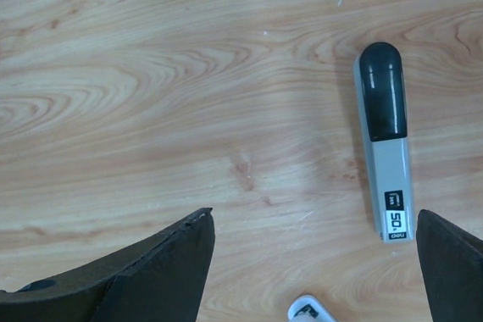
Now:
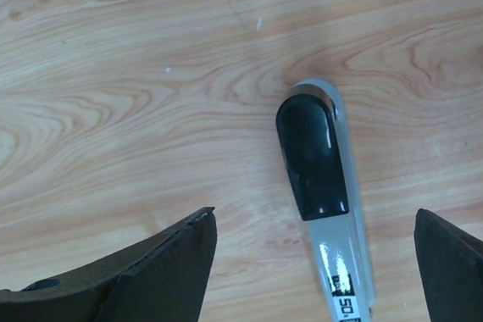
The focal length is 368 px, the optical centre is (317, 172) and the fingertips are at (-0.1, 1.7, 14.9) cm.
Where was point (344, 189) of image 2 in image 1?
[405, 119]
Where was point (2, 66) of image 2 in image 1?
[137, 25]
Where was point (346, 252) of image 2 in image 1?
[401, 173]
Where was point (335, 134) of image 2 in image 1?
[401, 77]
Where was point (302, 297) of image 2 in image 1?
[354, 224]
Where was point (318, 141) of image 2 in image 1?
[390, 78]
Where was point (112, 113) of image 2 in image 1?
[216, 64]
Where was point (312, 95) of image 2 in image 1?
[387, 44]
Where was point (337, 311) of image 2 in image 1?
[388, 224]
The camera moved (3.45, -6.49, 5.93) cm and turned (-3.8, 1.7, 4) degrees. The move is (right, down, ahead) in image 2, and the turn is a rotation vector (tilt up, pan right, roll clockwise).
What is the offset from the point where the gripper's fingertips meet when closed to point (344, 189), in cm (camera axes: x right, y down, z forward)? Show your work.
Match in image 1: (405, 119)
Lens distortion: small
Corrected for the turn = (405, 119) rotated by (3.8, -1.7, -4) degrees = (390, 89)
Shift in y = 89 - 189 = -100 px
Pixels from centre = 89 - 172 = -83 px
Depth = (focal length · move down - pixels from centre · move ahead) / shift = (368 · (-6.49) - (-83) · 5.93) / (-100) = (-2388.32 - (-492.19)) / (-100) = -1896.13 / (-100) = 19.0 cm
Right of the camera = (x - centre x) · depth / focal length = (344 - 317) · 19.0 / 368 = 1.4 cm
Down from the camera = (y - centre y) · depth / focal length = (189 - 172) · 19.0 / 368 = 0.9 cm
From the fingertips = (right, down, depth) - fingertips = (1.4, 0.9, 19.0) - (-0.1, 1.7, 14.9) = (1.5, -0.8, 4.1) cm
If I closed now, would that point be between the fingertips? no
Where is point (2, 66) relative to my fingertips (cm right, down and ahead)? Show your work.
Match in image 1: (137, 25)
Lens distortion: small
Corrected for the turn = (137, 25) rotated by (3.8, -1.7, -4) degrees = (107, 7)
Shift in x = 107 - 2 = 105 px
Pixels from centre = 107 - 317 = -210 px
Depth = (focal length · move right - pixels from centre · move ahead) / shift = (368 · 3.45 - (-210) · 5.93) / 105 = (1269.6 - (-1245.3)) / 105 = 2514.9 / 105 = 24.0 cm
Right of the camera ≈ -20.9 cm
Down from the camera ≈ -7.1 cm
From the fingertips = (right, down, depth) - fingertips = (-20.9, -7.1, 24.0) - (-0.1, 1.7, 14.9) = (-20.8, -8.8, 9.1) cm
If I closed now, would that point be between the fingertips? no
